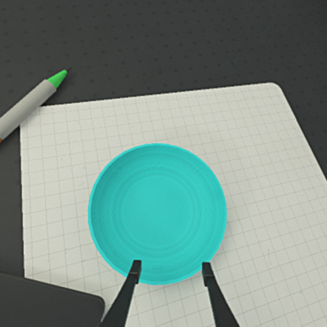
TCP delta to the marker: 19 centimetres left, 13 centimetres up and 11 centimetres forward
